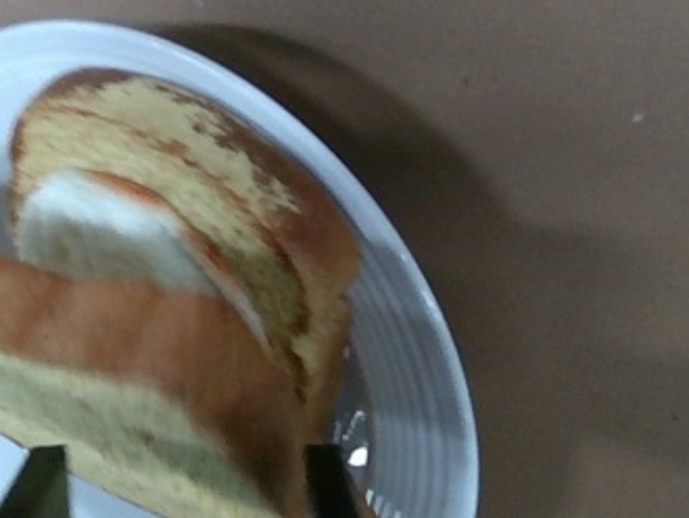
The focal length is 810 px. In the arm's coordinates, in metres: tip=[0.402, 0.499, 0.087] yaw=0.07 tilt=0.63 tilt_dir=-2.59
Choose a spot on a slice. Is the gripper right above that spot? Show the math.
Slice: at (88, 374)
Going straight down, the gripper lands at: (185, 483)
Error right in the image ≈ -0.008 m
Error up in the image ≈ 0.033 m
Image right, in the arm's axes = (cos(yaw), sin(yaw)) = (cos(0.07), sin(0.07)) = (0.998, 0.070)
Image up, in the arm's axes = (-sin(yaw), cos(yaw)) = (-0.070, 0.998)
Move = error right * image right + error up * image up = -0.008 * (0.998, 0.070) + 0.033 * (-0.070, 0.998) = (-0.010, 0.032) m
New position = tip + move = (0.402, 0.499) + (-0.010, 0.032) = (0.392, 0.531) m
Distance to move = sqrt((-0.010)^2 + 0.032^2) = 0.034 m
Lined up (within 0.02 m)? 0.034 >= 0.02, so no
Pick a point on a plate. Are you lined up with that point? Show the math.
Plate: at (422, 374)
Going straight down, the gripper lands at: (185, 483)
Error right in the image ≈ 0.029 m
Error up in the image ≈ 0.003 m
Image right, in the arm's axes = (cos(yaw), sin(yaw)) = (cos(0.07), sin(0.07)) = (0.998, 0.070)
Image up, in the arm's axes = (-sin(yaw), cos(yaw)) = (-0.070, 0.998)
Move = error right * image right + error up * image up = 0.029 * (0.998, 0.070) + 0.003 * (-0.070, 0.998) = (0.029, 0.005) m
New position = tip + move = (0.402, 0.499) + (0.029, 0.005) = (0.431, 0.504) m
Distance to move = sqrt(0.029^2 + 0.005^2) = 0.029 m
Lined up (within 0.02 m)? 0.029 >= 0.02, so no
